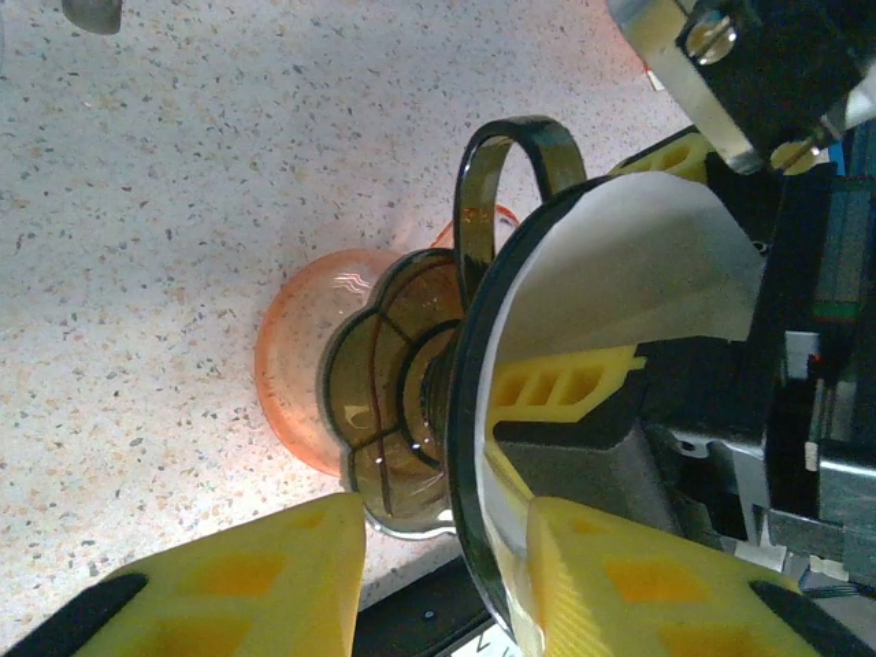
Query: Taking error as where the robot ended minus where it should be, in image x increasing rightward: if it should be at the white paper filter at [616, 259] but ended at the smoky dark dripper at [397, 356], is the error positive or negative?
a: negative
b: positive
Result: a
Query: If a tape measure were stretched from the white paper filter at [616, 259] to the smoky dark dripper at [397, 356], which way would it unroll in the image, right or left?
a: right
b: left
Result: b
